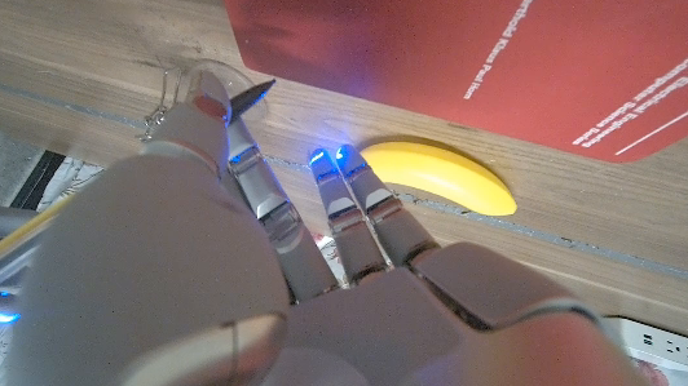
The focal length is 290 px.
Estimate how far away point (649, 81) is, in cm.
12.2
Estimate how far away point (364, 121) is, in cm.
25.6
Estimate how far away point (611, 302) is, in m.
0.449
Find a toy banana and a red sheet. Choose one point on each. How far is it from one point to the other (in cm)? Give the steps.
Toy banana: pixel (440, 177), depth ≈ 24.8 cm
Red sheet: pixel (530, 48), depth ≈ 12.5 cm
Gap in the image plane ≈ 3.6 cm
Depth gap = 24.8 − 12.5 = 12.3 cm
Total distance = √(gap in the image plane² + depth gap²) = √(3.6² + 12.3²) = 12.8 cm
